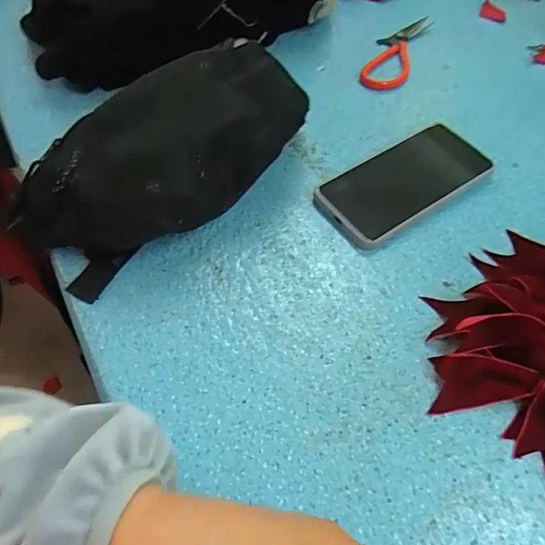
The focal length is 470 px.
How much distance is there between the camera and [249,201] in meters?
0.420

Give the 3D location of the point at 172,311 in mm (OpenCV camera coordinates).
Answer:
(-76, 29, 357)

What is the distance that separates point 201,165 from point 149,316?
0.387 ft

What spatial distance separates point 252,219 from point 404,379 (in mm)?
180

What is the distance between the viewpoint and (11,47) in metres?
0.528

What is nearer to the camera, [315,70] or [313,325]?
[313,325]

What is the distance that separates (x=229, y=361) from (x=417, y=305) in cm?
15.1

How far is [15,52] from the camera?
0.526 meters

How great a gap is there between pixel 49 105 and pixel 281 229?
0.270m

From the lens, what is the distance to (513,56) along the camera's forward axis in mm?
560

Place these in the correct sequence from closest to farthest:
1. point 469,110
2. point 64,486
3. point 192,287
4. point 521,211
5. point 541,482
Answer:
point 64,486, point 541,482, point 192,287, point 521,211, point 469,110

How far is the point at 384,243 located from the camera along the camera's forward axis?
39.7cm

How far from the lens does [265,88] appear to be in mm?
413

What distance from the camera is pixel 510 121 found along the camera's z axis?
498 millimetres

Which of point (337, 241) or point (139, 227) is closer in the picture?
point (139, 227)

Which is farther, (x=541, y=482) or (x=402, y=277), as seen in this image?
(x=402, y=277)

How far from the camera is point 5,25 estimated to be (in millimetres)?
549

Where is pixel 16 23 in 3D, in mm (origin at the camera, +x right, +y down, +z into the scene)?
(-296, -289, 550)

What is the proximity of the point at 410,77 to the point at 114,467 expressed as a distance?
19.36 inches

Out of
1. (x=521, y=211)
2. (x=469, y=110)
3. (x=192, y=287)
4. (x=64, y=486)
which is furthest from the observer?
(x=469, y=110)

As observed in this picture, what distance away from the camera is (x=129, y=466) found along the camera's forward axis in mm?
210

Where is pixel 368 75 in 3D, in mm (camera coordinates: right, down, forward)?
(105, -216, 520)

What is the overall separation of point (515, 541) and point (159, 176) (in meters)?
0.323
